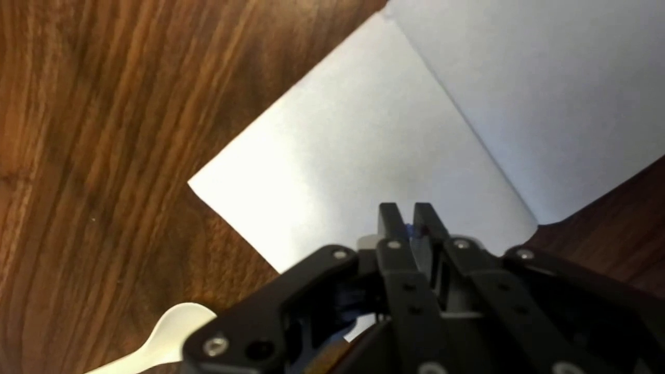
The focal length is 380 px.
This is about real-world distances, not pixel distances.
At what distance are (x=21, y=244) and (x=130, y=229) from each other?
0.062 m

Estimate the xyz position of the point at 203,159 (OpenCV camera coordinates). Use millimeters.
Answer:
(-60, -13, 175)

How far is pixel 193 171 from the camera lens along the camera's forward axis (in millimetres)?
178

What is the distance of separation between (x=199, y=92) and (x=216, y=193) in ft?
0.155

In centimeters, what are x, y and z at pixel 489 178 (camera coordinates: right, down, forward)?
(6.9, -0.4, 17.1)

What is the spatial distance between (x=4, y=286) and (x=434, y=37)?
256 mm

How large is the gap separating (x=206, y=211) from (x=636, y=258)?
8.24 inches

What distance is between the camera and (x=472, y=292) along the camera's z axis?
10.1 centimetres

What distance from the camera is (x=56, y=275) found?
0.206 metres

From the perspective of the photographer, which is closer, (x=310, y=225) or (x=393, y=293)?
(x=393, y=293)

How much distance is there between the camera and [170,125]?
0.170 m

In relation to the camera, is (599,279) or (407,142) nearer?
(599,279)

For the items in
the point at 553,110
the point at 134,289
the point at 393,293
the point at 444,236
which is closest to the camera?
the point at 393,293

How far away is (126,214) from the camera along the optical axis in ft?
0.619

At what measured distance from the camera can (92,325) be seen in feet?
0.718

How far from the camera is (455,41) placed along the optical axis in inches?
5.91

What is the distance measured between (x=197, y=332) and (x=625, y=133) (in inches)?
7.06

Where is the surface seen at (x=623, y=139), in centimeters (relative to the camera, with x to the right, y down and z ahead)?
(12.2, -2.1, 16.2)

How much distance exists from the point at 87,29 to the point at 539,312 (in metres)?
0.188

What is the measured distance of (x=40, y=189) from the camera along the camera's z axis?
18.6 centimetres

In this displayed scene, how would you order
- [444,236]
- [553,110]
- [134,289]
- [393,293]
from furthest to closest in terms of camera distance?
[134,289], [553,110], [444,236], [393,293]

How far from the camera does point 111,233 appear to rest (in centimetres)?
19.3

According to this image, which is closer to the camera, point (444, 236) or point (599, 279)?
point (599, 279)
